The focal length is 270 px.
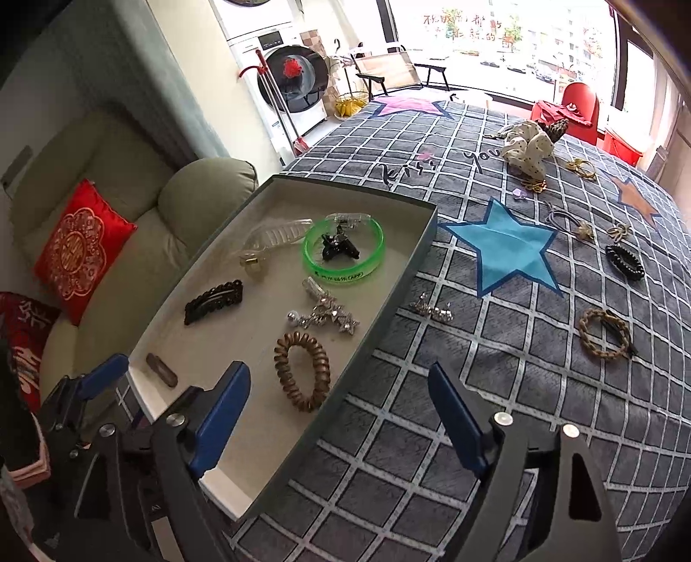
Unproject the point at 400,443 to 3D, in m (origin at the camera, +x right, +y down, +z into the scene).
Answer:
(0.042, 0.099, 0.156)

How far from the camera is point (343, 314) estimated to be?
0.674ft

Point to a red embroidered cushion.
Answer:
(82,249)

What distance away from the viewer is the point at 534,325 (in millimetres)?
169

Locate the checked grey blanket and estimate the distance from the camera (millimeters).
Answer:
(497,389), 156 millimeters

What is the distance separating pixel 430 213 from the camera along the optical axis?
21.9 centimetres

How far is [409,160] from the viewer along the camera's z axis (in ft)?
1.033

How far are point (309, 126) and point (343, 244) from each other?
6.019 feet

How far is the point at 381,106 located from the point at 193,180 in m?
0.486

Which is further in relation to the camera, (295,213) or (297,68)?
(297,68)

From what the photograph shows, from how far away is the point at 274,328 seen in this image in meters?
0.223

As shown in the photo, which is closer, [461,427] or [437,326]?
[461,427]

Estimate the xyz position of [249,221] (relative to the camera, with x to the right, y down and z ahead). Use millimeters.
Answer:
(-105, -88, 297)

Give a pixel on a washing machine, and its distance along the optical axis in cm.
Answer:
(290, 82), 127.6 cm

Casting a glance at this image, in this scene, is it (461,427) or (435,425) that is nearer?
(461,427)

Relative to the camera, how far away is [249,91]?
2.830ft

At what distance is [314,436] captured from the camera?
6.24 inches

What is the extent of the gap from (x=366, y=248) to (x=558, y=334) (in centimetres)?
18.8

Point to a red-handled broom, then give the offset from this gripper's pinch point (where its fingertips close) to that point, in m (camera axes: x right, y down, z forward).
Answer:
[281, 117], offset (-0.263, -0.860, 0.882)

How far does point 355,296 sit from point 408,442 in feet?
0.401

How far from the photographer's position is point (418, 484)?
136 mm
